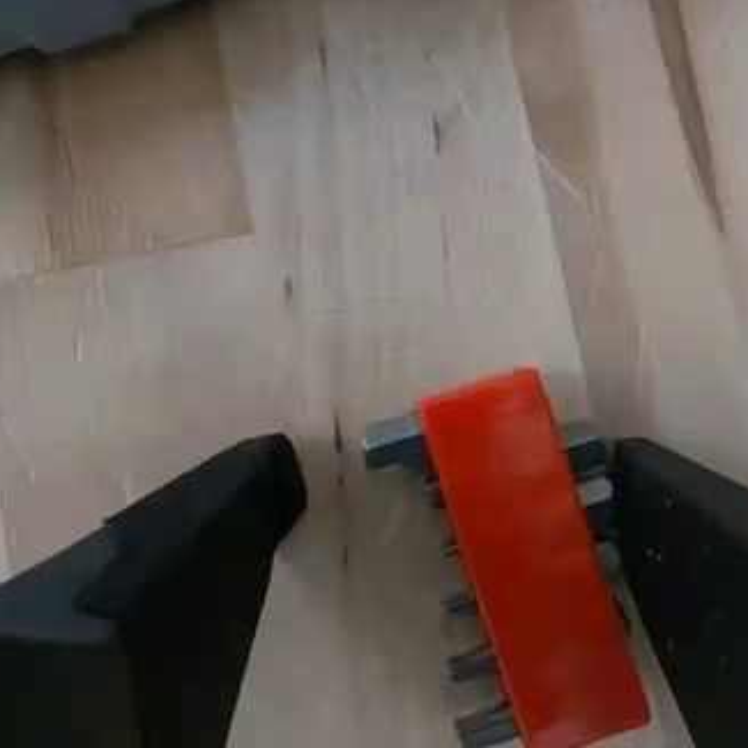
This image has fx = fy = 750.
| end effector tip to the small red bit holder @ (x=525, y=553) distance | 0.02 m |
